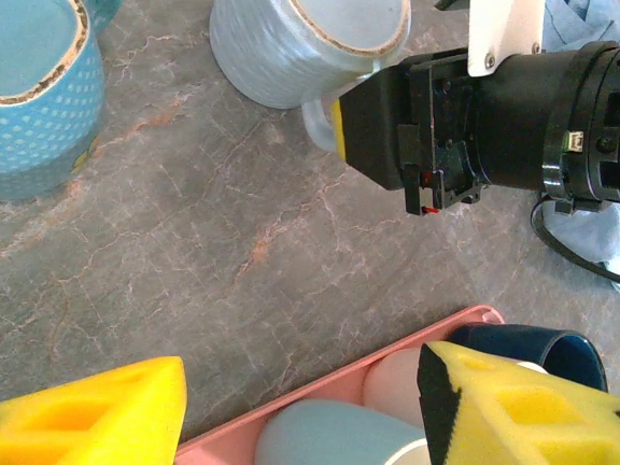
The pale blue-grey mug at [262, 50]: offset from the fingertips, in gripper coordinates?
Left 0.8 inches, up 1.9 inches, forward 6.7 inches.
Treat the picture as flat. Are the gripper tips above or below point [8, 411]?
Above.
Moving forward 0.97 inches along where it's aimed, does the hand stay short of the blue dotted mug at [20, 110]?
Yes.
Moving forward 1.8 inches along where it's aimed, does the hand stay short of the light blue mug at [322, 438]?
Yes.
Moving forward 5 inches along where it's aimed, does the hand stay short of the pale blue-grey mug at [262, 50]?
Yes.
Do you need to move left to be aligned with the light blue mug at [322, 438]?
No.
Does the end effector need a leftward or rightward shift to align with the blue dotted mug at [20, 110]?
Left.
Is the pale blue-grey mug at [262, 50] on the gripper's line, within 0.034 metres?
No.
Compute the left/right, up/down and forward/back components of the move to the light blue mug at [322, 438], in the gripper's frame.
Right 0.4 inches, down 4.7 inches, forward 2.6 inches.
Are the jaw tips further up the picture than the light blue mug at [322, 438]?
Yes.
